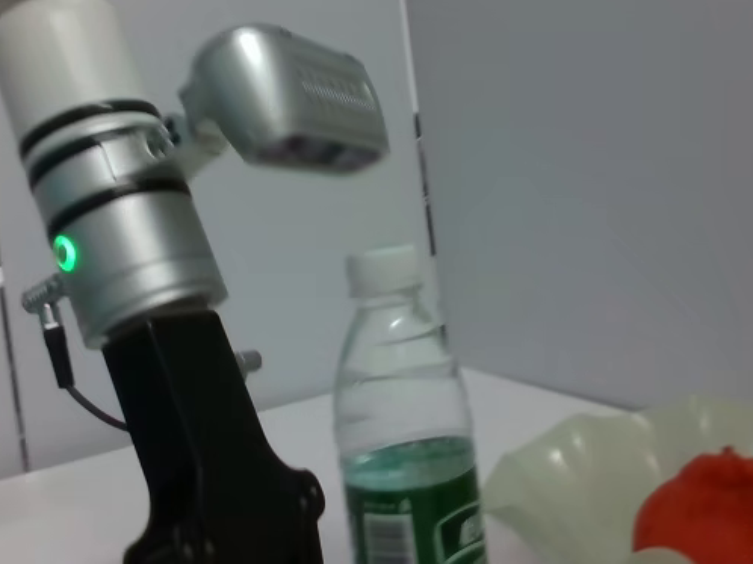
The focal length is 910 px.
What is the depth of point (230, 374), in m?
0.35
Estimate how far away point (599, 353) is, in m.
0.73
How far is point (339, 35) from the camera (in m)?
0.89
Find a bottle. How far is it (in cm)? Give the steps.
Pixel: (404, 439)
Endpoints: (335, 417), (465, 402)
Span in pixels = sqrt((465 - 335)^2 + (417 - 402)^2) = 131 px
Physical span ≈ 5.7 cm
Distance = focal length * physical span / span in pixels = 910 * 5.7 / 131 = 39.6 cm
